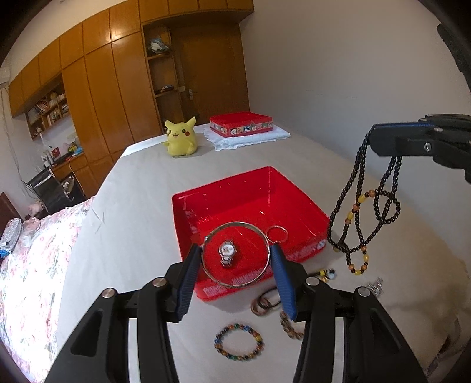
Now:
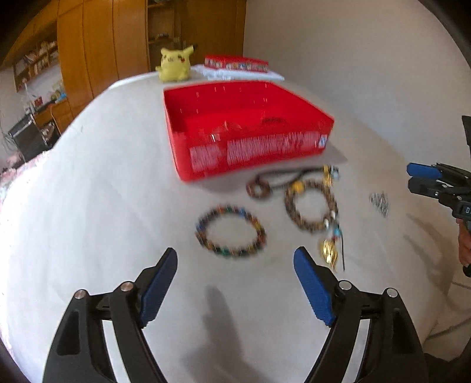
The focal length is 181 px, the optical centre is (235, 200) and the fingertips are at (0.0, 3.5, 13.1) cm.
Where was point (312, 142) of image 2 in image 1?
[310, 249]
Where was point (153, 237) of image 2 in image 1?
[185, 346]
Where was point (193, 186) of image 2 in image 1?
[209, 305]
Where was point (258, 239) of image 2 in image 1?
[257, 349]
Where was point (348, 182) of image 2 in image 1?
[343, 278]
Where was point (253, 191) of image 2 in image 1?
[256, 310]
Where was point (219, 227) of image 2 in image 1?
[230, 341]
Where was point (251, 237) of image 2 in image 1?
[252, 348]
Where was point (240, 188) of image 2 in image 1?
[246, 306]
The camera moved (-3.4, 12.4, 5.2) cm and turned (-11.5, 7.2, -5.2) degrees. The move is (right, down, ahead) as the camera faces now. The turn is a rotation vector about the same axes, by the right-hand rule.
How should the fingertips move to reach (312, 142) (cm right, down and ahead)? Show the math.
Same point in image 1: (310, 249)
Lens distortion: too large to triangulate
Estimated depth ~ 25.1 cm
Right of the camera ~ 11.9 cm
Down from the camera ~ -9.0 cm
From the fingertips = (right, down, depth) - fingertips = (11.9, -9.0, 25.1) - (0.0, 3.5, 13.1) = (11.9, -12.5, 12.0) cm
Between the fingers? no
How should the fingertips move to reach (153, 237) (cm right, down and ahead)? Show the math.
Same point in image 1: (185, 346)
Lens distortion: too large to triangulate
Estimated depth ~ 16.7 cm
Right of the camera ~ -8.3 cm
Down from the camera ~ 3.8 cm
From the fingertips = (right, down, depth) - fingertips = (-8.3, 3.8, 16.7) - (0.0, 3.5, 13.1) = (-8.3, 0.3, 3.6) cm
Between the fingers? no
